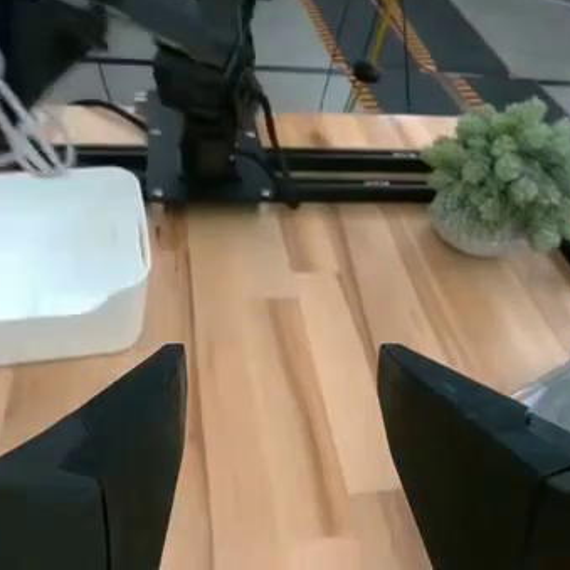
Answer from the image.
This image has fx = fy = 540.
Query: distance from fingertips to the small green plant at pixel (513, 172)? A rough figure will do.
Result: 416 millimeters
Query: How far ahead of the fingertips, along the gripper's axis, is the shallow white plastic bin at pixel (12, 283)? A rough figure will do.
Result: 323 millimeters
